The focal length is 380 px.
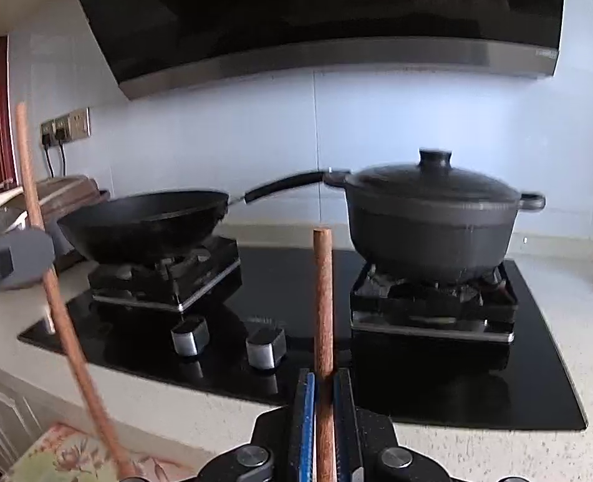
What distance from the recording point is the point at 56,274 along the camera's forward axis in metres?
0.790

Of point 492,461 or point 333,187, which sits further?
point 333,187

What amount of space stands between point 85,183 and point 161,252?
0.479m

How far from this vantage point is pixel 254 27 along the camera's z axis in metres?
0.632

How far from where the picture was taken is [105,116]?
3.153ft

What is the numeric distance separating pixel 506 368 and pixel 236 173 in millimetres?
707

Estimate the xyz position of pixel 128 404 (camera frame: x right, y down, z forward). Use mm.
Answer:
(-189, 173, 367)

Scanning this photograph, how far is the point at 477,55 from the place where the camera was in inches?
22.16

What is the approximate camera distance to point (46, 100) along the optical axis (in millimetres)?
1023

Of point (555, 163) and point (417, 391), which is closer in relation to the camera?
point (417, 391)

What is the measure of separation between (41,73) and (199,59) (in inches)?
29.74

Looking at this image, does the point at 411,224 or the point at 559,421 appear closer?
the point at 559,421

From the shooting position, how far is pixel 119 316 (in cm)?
56.7

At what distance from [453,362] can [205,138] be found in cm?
73.8

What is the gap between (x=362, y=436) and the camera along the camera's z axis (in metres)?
0.084

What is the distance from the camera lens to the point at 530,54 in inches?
20.54

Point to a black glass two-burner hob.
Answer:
[444, 375]

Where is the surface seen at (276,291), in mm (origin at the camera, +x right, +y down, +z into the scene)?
(-32, 80, 611)
